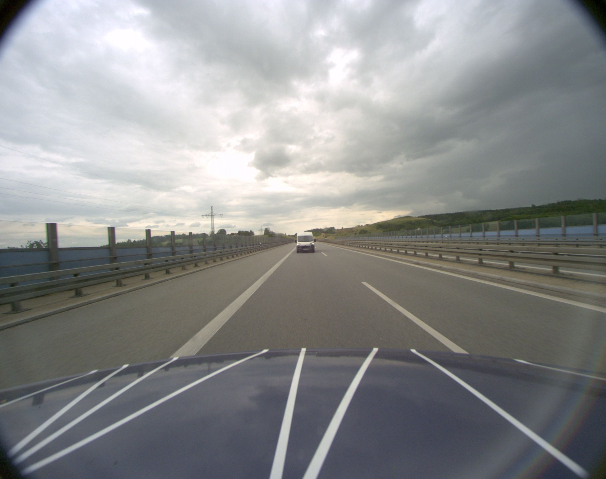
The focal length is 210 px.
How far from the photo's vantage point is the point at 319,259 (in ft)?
55.6

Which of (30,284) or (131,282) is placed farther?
(131,282)

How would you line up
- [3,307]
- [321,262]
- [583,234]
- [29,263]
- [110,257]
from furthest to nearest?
[583,234]
[321,262]
[110,257]
[29,263]
[3,307]

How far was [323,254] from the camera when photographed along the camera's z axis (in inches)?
838

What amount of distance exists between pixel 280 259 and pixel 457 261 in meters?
11.9

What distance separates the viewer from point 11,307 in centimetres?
452

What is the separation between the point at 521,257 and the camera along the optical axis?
22.8 ft

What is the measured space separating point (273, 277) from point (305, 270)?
7.10 ft

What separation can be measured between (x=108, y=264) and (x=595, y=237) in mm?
29581

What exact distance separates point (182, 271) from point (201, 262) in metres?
1.51

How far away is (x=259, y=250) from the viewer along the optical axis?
1186 inches

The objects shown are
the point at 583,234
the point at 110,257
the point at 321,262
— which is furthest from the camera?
the point at 583,234

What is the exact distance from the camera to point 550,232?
19.3 meters

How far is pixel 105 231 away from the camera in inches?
328

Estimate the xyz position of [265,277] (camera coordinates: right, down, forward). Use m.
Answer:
(-1.73, 1.61, 9.61)

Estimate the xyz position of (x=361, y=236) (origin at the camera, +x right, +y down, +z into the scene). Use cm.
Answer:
(2122, -184, 7927)

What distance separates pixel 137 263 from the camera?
389 inches

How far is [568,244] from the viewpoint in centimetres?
1800

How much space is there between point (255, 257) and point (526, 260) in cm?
1842

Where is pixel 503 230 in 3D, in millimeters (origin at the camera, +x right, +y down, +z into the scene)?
(22354, -1229, 23937)

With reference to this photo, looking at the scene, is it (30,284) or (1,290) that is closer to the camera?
(1,290)

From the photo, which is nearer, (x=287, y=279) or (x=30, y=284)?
(x=30, y=284)

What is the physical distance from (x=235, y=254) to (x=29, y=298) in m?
14.2
